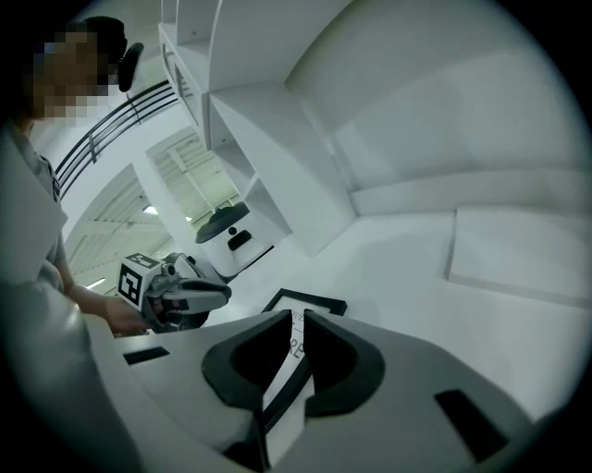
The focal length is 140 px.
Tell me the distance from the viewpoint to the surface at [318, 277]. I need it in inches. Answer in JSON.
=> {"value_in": 11.7}
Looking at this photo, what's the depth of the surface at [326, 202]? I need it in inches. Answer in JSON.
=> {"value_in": 15.1}
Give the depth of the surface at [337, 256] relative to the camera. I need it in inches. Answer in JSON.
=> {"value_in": 12.7}
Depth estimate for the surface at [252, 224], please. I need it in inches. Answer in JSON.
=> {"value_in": 35.9}
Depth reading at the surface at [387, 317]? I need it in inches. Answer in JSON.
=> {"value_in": 5.9}
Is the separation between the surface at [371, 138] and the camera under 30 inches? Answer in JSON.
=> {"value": true}
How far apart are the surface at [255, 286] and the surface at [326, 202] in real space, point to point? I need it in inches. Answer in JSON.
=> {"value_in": 12.8}
